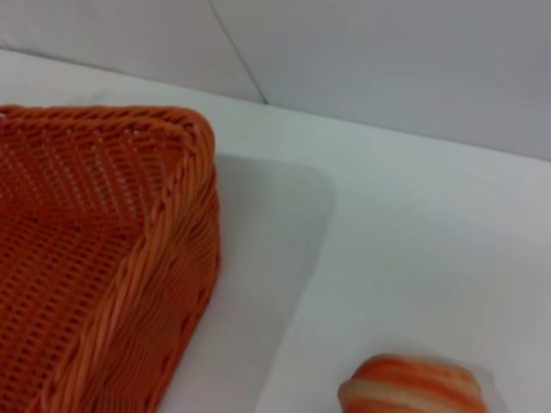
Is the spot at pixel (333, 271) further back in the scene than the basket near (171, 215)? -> yes
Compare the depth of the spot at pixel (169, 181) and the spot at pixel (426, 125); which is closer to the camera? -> spot at pixel (169, 181)
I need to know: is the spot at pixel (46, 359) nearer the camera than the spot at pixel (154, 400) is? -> no
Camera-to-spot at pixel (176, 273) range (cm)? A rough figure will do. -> 25
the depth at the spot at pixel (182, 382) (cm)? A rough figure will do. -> 29
